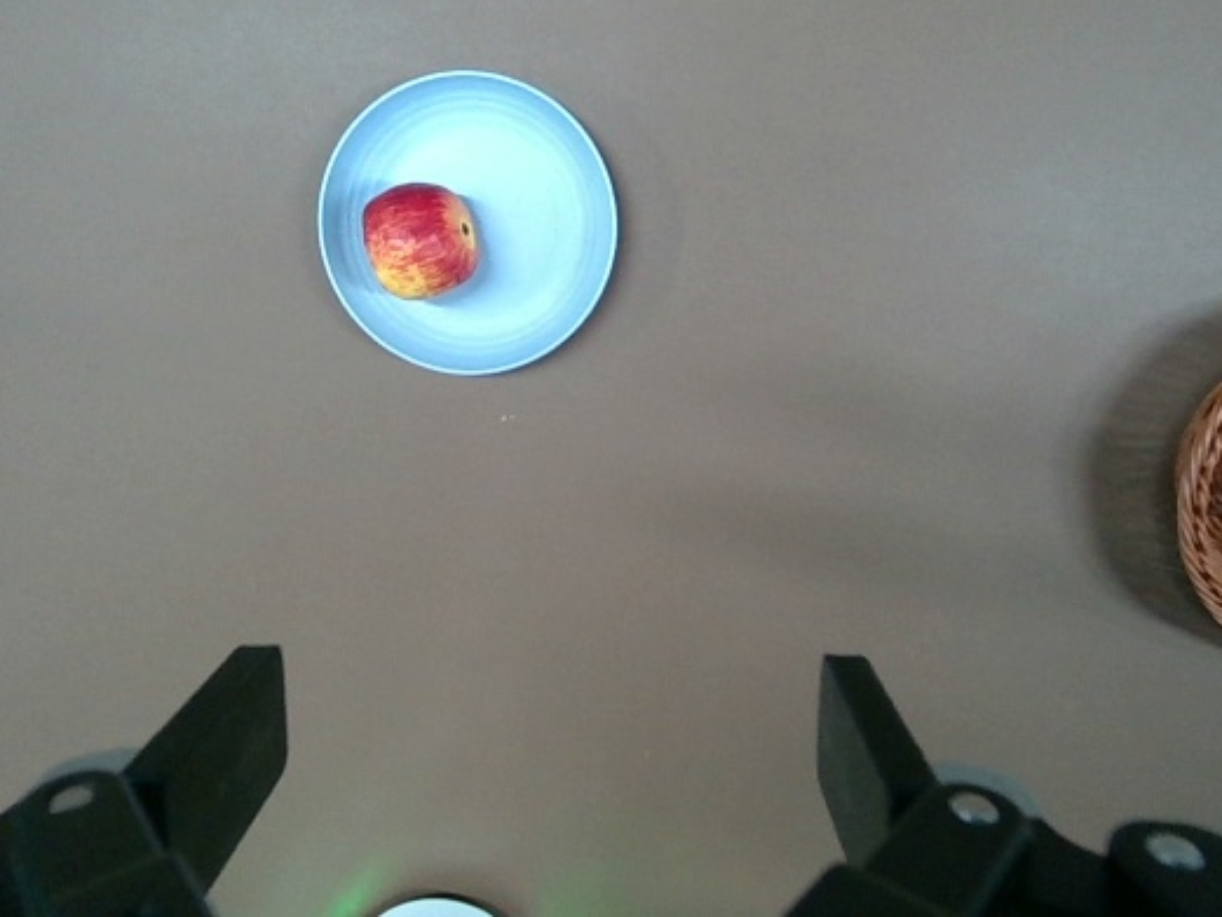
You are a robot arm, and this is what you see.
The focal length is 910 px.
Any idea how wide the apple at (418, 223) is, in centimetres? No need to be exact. 7
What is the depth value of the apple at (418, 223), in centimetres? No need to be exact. 55
